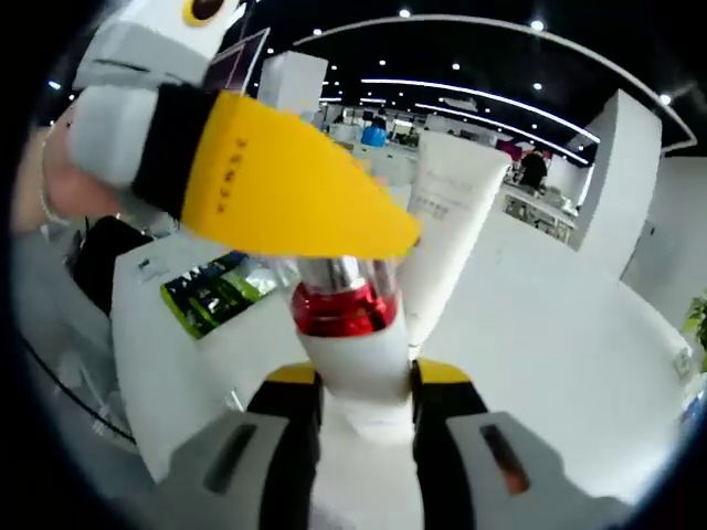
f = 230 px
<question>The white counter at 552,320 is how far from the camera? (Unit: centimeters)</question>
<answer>It's 27.8 cm away.</answer>
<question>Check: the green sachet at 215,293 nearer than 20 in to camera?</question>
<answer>Yes</answer>
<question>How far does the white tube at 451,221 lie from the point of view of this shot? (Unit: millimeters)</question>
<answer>It's about 129 mm away.</answer>
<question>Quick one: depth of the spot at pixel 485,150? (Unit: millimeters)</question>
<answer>The camera is 106 mm from the spot at pixel 485,150.</answer>
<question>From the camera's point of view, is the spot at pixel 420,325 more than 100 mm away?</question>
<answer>Yes</answer>
